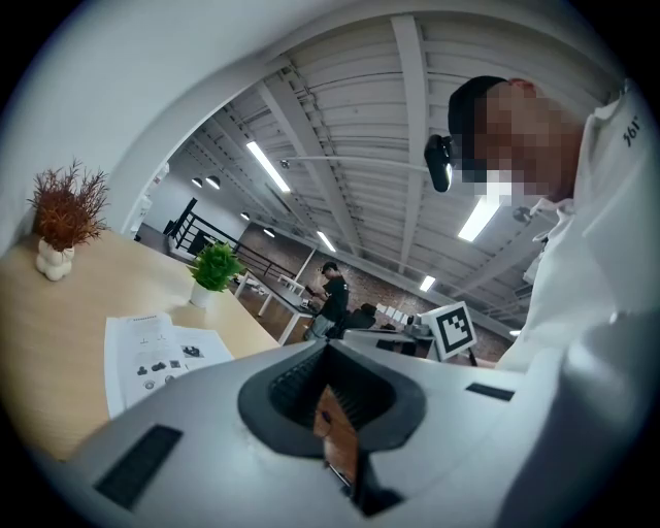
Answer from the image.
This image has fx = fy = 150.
range to the spot at pixel 319,200	372 centimeters
camera-to-spot at pixel 288,269 distance	512 centimeters
viewer distance to the spot at pixel 395,239	356 centimeters
the spot at pixel 342,217/the spot at pixel 299,267 closer to camera	The spot at pixel 342,217
closer one (the spot at pixel 432,132, the spot at pixel 449,312)	The spot at pixel 449,312
